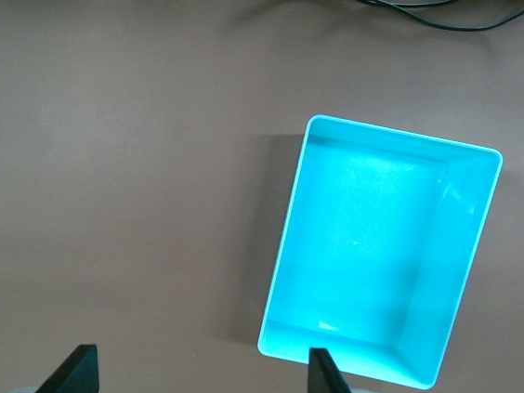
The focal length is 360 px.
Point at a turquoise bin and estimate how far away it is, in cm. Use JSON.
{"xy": [389, 204], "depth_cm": 54.6}
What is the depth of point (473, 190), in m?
0.470
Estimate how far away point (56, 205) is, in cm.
58.1
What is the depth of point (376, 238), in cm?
55.3
